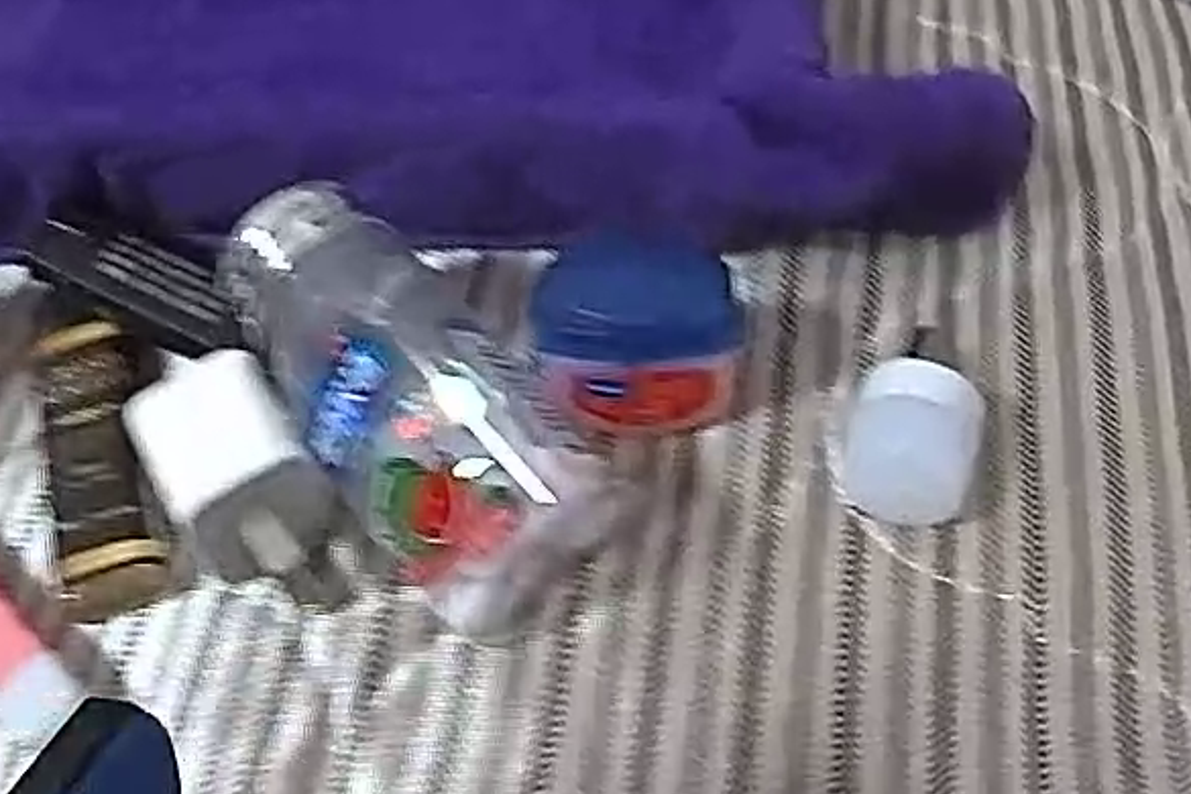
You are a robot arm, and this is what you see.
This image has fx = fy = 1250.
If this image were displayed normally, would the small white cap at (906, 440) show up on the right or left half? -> right
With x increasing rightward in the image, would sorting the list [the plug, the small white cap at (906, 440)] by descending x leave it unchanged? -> no
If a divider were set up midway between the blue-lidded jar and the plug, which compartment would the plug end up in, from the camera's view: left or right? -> left
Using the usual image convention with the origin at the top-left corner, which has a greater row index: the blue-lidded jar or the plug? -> the plug
